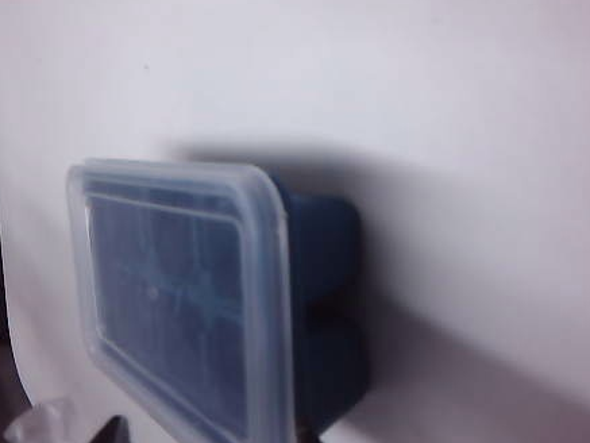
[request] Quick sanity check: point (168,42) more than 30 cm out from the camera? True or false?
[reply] false
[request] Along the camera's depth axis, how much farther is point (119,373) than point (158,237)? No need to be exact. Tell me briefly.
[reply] Point (119,373) is farther by 4 cm.
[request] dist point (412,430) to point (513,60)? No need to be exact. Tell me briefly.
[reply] Approximately 9 cm.
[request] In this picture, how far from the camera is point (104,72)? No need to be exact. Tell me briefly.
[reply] 27 cm from the camera.
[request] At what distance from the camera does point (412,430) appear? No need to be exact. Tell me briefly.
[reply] It's roughly 15 cm from the lens.
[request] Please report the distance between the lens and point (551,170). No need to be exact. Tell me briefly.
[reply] 11 cm from the camera.
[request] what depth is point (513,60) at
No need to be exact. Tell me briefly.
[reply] About 11 cm from the camera.
